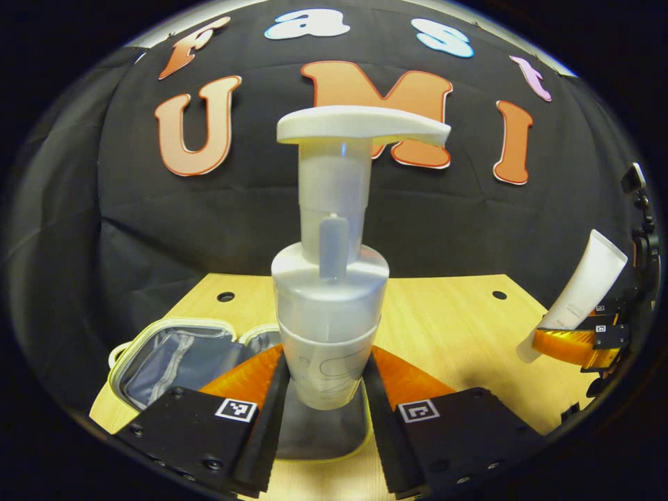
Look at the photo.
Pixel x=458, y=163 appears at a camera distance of 48.7 centimeters.
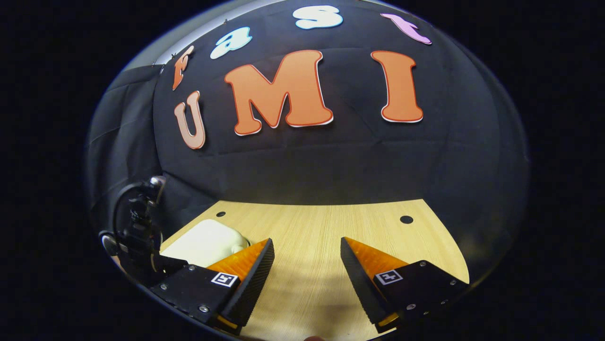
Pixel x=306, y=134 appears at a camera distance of 46.9 centimeters.
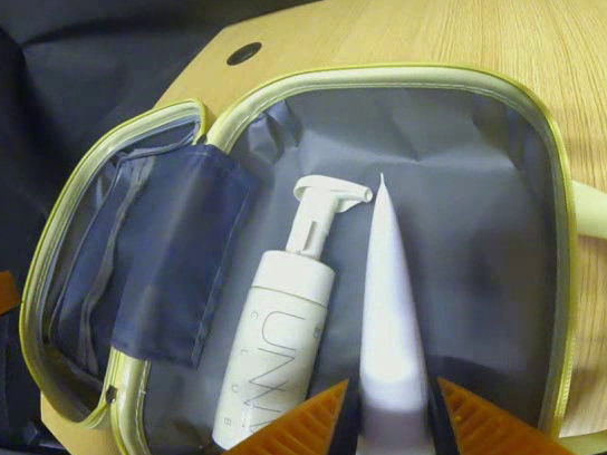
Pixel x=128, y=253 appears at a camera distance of 27.5 centimeters.
